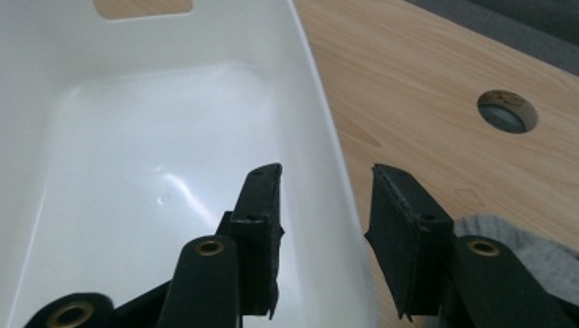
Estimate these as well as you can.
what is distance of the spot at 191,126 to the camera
10.9in from the camera.
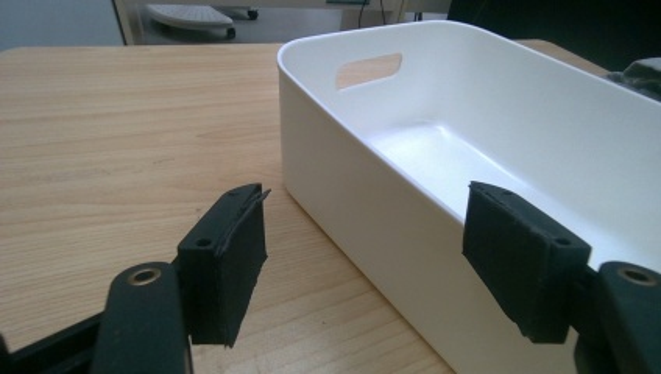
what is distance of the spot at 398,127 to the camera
12.3in from the camera.
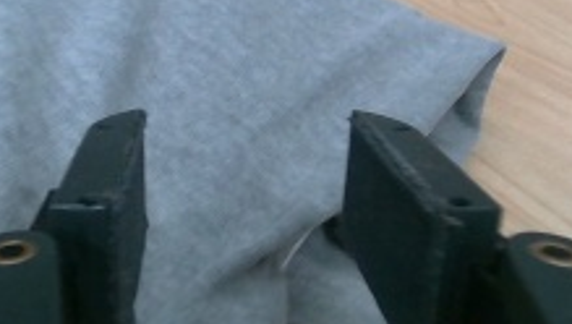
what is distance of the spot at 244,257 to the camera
4.1in from the camera.
